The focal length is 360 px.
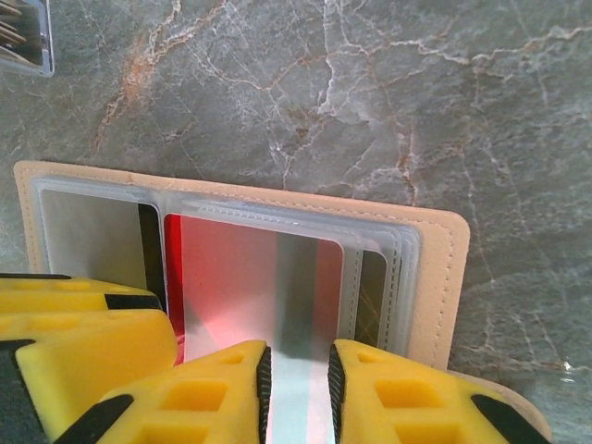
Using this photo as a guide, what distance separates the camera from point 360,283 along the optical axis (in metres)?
0.10

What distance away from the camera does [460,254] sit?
8.4cm

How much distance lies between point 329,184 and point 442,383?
51mm

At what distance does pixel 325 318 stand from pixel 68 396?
0.06 metres

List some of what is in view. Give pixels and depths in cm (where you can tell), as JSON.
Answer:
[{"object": "open card holder", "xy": [435, 278], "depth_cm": 8.8}, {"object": "red card", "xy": [232, 278], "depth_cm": 11.1}, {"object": "marbled counter", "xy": [370, 92], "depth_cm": 8.4}, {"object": "clear tray", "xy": [23, 38]}]

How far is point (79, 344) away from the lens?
7.5 cm

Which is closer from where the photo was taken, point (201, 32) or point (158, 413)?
point (158, 413)

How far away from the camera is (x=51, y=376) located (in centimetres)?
6.9

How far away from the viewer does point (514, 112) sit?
7.3cm

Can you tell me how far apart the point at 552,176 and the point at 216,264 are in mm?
90

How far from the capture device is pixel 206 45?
0.320ft

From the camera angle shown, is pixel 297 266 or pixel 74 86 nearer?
pixel 297 266

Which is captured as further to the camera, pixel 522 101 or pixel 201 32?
pixel 201 32

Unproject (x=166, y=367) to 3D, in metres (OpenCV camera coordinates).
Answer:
(-0.036, 0.040, 0.097)

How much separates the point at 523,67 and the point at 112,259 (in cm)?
13.8

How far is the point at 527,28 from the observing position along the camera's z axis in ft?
0.23

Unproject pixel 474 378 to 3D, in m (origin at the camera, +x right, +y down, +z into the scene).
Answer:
(0.044, 0.040, 0.090)

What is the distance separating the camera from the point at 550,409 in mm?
84
